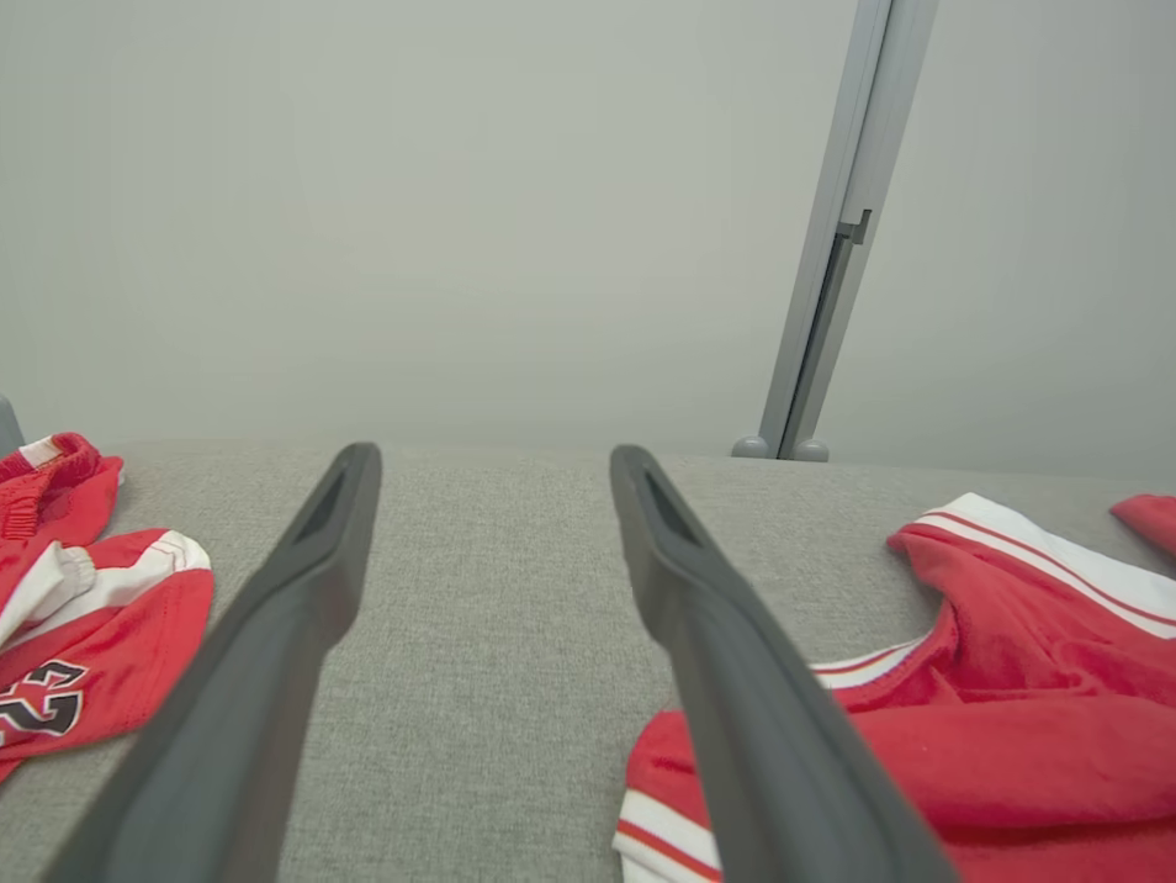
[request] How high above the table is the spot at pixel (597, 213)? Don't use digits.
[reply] Five inches
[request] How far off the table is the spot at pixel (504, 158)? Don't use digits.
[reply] Seven inches
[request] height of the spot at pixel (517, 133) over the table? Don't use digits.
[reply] Eight inches
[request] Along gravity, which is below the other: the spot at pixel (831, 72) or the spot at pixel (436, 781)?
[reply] The spot at pixel (436, 781)
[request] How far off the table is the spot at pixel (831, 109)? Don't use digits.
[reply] Nine inches
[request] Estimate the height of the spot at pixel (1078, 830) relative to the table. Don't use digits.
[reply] Zero inches
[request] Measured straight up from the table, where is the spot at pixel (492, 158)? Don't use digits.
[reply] Seven inches
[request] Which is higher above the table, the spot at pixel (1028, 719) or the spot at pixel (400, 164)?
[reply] The spot at pixel (400, 164)
